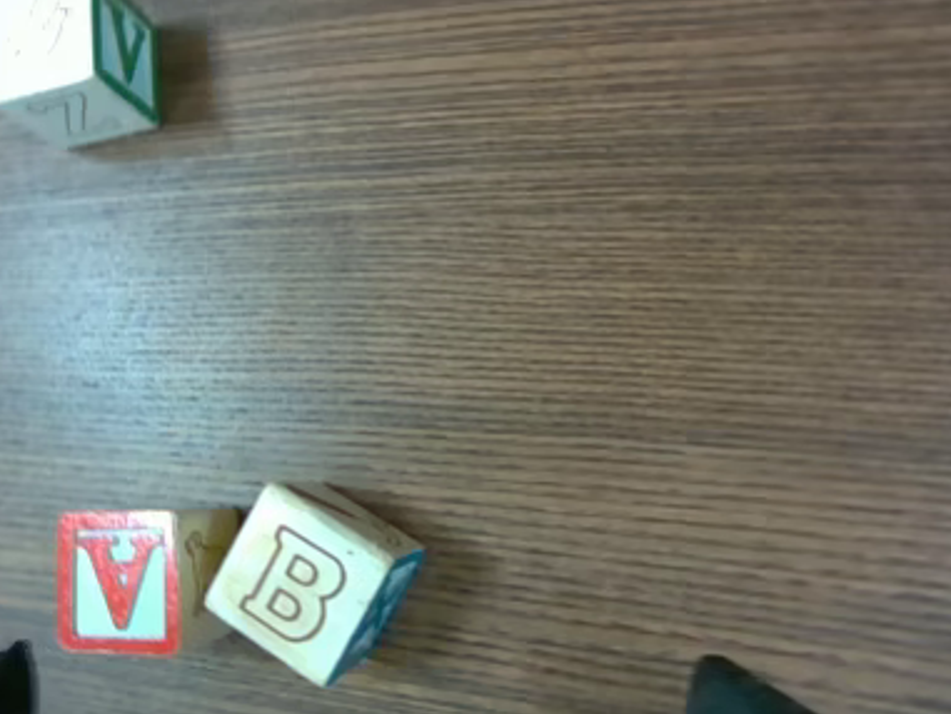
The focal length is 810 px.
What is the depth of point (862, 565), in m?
0.16
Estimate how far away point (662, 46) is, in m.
0.18
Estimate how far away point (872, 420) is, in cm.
15.9
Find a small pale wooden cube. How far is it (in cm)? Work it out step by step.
Location: (136, 557)
Edge pixels: (148, 513), (148, 652)
Apparent size = 652 - 513 = 139 px
Actual size ≈ 2.9 cm
Depth = focal length * actual size / apparent size = 810 * 2.9 / 139 = 16.9 cm
